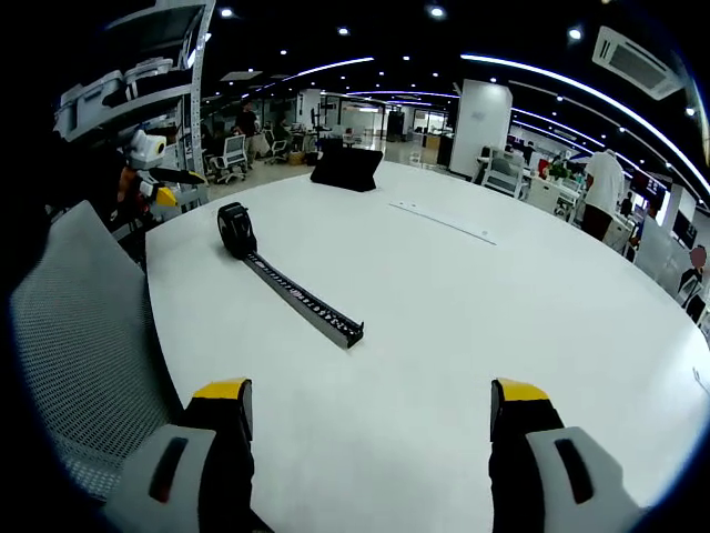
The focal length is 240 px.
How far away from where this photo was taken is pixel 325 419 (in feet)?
0.574

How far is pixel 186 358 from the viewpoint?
20.0 centimetres

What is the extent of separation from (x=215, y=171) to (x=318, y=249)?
445.1 centimetres

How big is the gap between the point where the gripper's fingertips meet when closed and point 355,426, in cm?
8.5

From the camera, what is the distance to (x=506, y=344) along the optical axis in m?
0.247

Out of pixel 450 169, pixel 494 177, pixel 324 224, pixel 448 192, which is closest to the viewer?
pixel 324 224

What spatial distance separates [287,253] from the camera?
38.5cm

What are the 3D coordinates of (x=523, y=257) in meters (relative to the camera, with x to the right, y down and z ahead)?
(0.355, -0.034, 0.436)

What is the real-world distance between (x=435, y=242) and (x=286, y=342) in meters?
0.334

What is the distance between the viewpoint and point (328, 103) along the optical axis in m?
5.108

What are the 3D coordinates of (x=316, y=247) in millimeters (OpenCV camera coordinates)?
(-81, -44, 405)

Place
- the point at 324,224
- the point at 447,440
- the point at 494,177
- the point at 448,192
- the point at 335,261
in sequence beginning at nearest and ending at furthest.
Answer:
the point at 447,440, the point at 335,261, the point at 324,224, the point at 448,192, the point at 494,177

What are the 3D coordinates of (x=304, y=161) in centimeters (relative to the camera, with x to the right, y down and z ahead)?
(-120.3, -227.5, 435.6)

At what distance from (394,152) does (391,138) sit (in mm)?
772

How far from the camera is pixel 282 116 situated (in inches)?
200.68

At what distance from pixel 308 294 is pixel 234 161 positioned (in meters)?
4.142

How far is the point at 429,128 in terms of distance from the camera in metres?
5.138

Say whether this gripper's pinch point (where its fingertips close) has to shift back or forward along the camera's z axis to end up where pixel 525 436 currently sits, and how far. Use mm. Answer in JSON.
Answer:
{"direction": "back", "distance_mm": 72}

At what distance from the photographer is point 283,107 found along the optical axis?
5.028 metres

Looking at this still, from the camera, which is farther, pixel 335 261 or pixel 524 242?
pixel 524 242

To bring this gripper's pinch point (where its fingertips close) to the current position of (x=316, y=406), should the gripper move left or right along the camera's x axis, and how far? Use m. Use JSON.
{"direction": "left", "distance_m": 0.046}

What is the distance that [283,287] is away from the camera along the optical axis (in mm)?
300

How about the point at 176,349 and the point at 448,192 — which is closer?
the point at 176,349

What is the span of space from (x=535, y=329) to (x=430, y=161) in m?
5.683

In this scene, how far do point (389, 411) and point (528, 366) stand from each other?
180 millimetres

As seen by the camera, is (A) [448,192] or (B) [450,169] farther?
(B) [450,169]

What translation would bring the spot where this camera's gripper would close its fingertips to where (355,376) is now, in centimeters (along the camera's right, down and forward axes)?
(-1.1, 4.0, 8.8)
